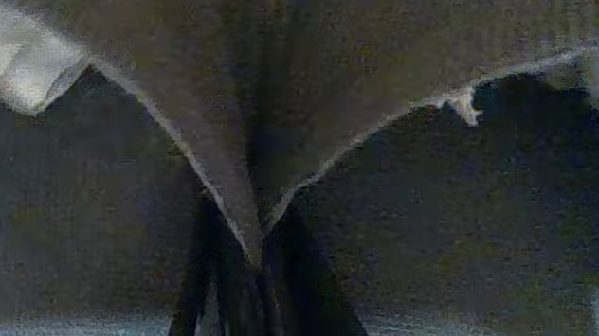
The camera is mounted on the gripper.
### what is distance of point column 51, row 275 to the camera
~12.7 cm

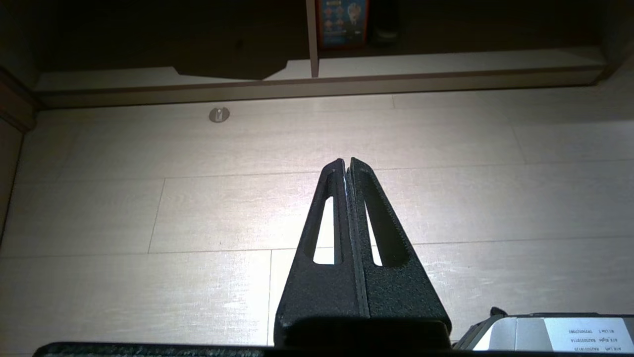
### what is distance of the shoe shelf near column 445, row 62 to the camera
~87.6 cm

